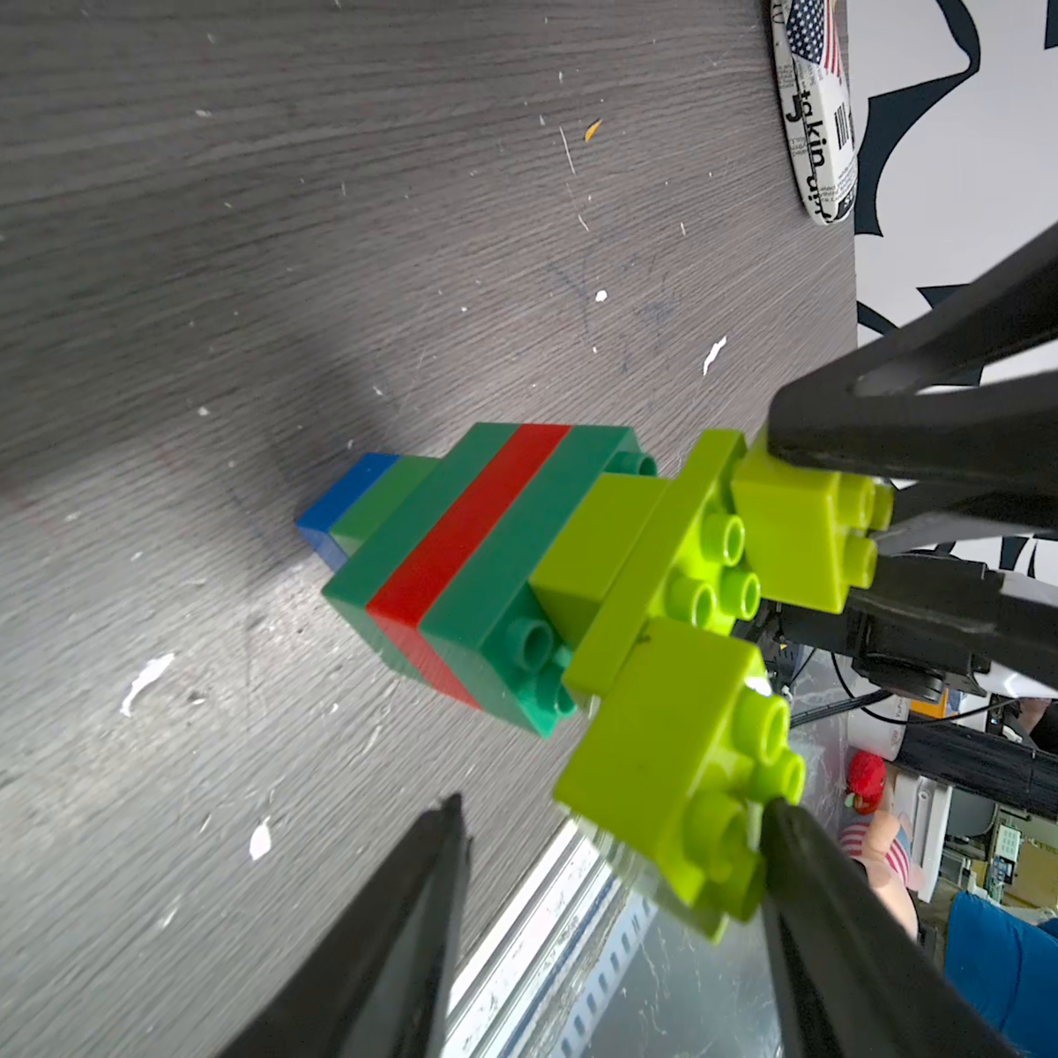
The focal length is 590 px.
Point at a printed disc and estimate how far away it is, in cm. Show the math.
Pixel: (816, 111)
Edge pixels: (780, 113), (850, 109)
Size in pixels = sqrt((850 - 780)**2 + (113 - 109)**2) = 70 px
Actual size ~ 4.5 cm
Depth = focal length * actual size / size in pixels = 590 * 4.5 / 70 = 37.9 cm
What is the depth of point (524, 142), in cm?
22.6
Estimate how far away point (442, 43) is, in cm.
19.4
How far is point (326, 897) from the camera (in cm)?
19.6
